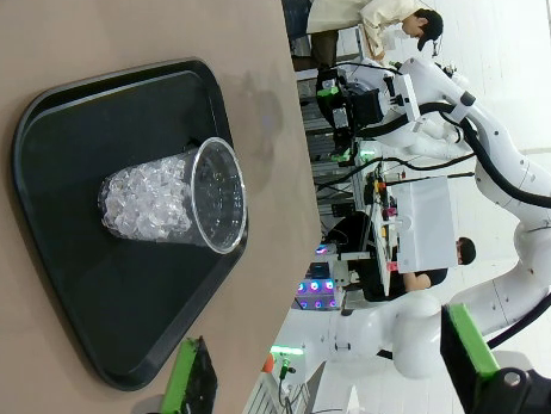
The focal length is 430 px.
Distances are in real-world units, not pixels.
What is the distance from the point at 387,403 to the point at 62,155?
3130mm

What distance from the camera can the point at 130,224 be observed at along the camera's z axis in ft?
1.143

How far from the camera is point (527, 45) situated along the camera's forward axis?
3513 millimetres

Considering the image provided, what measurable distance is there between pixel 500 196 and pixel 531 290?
20.0cm

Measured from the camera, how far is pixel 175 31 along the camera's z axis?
479 millimetres

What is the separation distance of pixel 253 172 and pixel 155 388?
1.245 feet

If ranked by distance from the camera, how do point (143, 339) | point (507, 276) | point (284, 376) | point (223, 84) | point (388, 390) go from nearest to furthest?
1. point (143, 339)
2. point (223, 84)
3. point (507, 276)
4. point (284, 376)
5. point (388, 390)

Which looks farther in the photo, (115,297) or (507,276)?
(507,276)

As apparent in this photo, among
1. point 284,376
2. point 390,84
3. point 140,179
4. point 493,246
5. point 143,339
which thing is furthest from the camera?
point 493,246

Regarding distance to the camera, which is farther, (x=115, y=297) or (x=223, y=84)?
(x=223, y=84)

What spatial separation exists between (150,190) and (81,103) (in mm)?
103

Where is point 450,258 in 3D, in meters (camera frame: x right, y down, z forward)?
(1.065, 0.314, 2.465)

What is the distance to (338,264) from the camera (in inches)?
118.18

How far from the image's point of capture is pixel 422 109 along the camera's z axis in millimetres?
770

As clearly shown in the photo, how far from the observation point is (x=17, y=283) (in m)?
0.270

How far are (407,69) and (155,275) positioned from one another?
1.963 feet

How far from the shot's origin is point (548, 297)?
2.358ft

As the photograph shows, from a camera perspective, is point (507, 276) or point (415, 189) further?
point (415, 189)

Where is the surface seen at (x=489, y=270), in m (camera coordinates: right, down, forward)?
(2.205, 0.655, 4.030)

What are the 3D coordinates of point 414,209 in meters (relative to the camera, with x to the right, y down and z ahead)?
(0.903, 0.014, 2.696)

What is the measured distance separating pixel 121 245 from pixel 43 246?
0.327 ft

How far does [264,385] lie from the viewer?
0.930 m

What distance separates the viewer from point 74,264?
325mm
